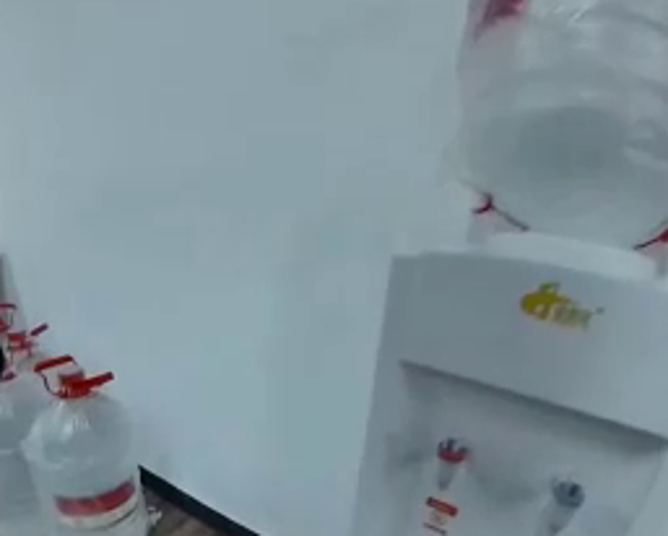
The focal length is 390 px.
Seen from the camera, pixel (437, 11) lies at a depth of 0.582 meters.
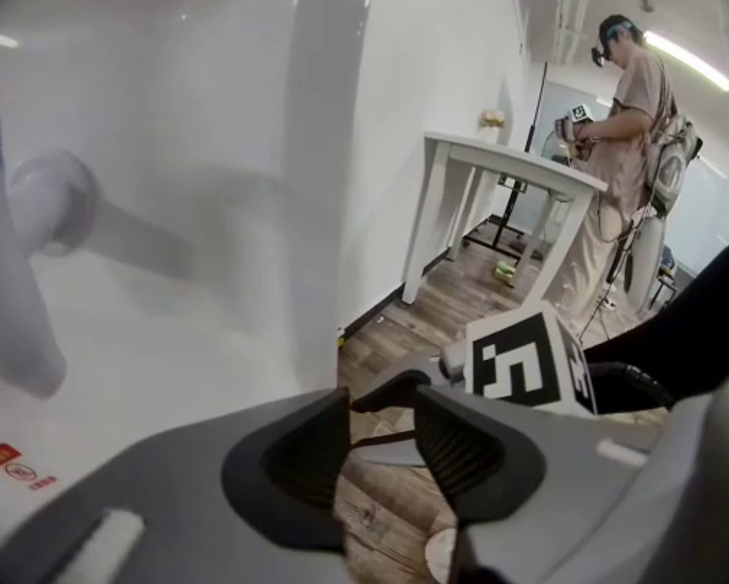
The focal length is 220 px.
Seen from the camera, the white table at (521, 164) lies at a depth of 0.510 meters.
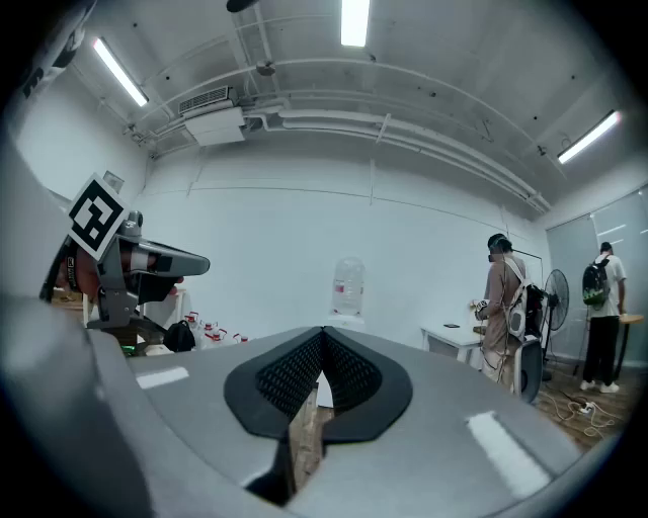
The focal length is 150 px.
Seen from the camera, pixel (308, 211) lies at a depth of 1.630 meters.
